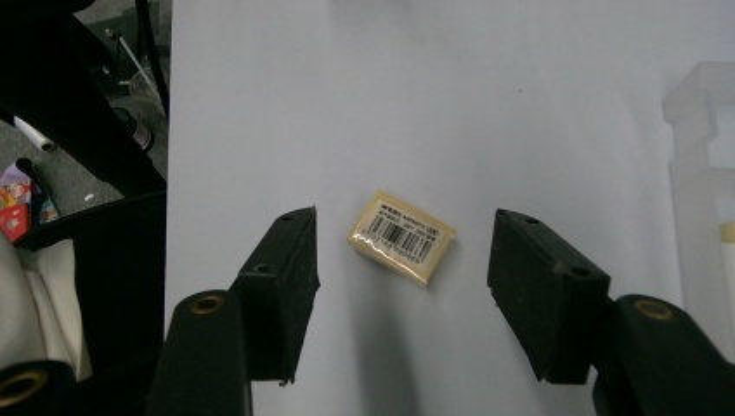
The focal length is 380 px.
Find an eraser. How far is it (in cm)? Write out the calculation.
Pixel: (403, 236)
Edge pixels: (361, 216), (439, 257)
Size in the image = sqrt((439 - 361)^2 + (257 - 216)^2) = 88 px
Real size ≈ 3.1 cm
Depth = focal length * real size / size in the image = 380 * 3.1 / 88 = 13.4 cm
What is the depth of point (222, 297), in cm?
6.8
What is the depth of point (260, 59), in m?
0.187
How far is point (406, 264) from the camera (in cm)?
12.9
